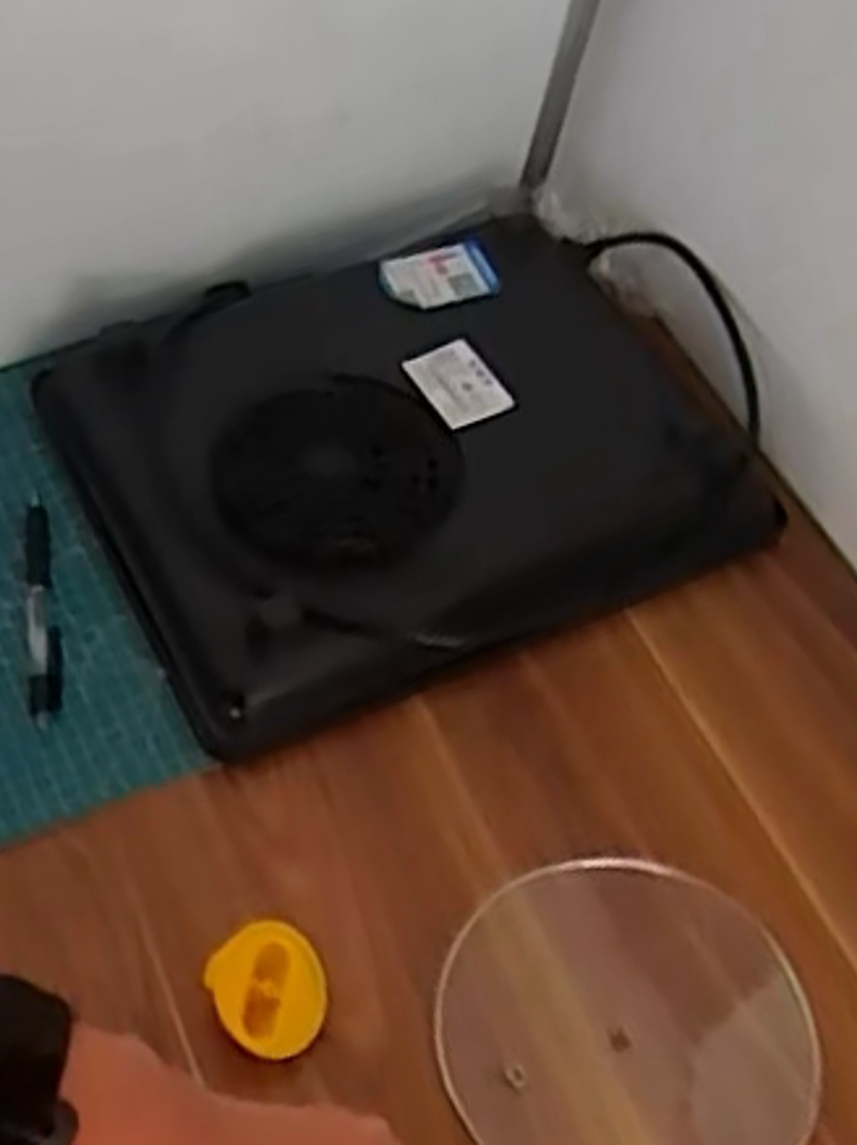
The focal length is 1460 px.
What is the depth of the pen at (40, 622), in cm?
76.0
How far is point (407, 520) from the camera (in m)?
0.78
